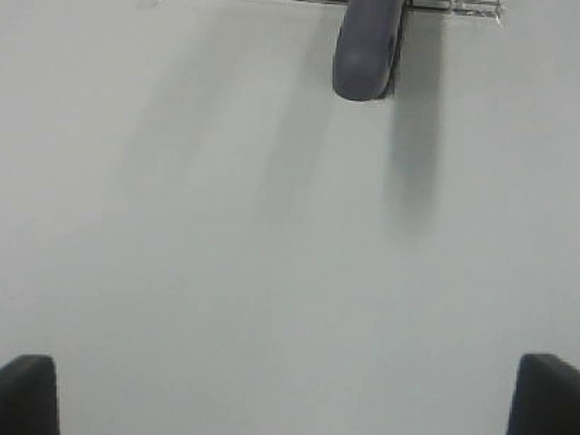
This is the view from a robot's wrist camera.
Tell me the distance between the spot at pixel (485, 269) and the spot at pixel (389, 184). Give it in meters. That's roughly 0.082 m.
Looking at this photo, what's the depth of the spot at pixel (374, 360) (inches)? It's about 14.8 in away.
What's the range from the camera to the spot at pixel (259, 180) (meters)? I'd estimate 0.456 m.
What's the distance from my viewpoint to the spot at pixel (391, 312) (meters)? 0.395 m from the camera.
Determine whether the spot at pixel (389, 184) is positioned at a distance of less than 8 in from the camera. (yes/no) No.
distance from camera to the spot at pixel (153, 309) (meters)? It's about 0.396 m away.
